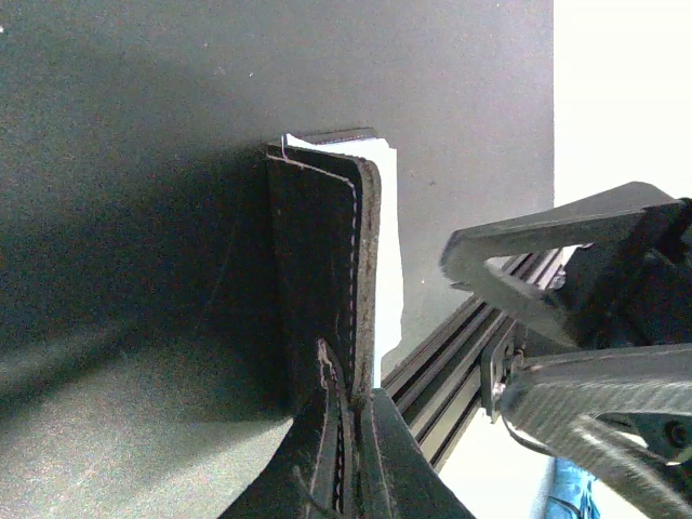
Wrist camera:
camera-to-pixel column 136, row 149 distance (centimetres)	10.9
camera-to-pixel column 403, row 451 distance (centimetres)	6.4
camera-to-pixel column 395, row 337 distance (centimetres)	22.7
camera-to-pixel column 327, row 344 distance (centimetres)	9.3
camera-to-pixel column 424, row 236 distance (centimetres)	25.1
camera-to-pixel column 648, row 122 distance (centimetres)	55.9
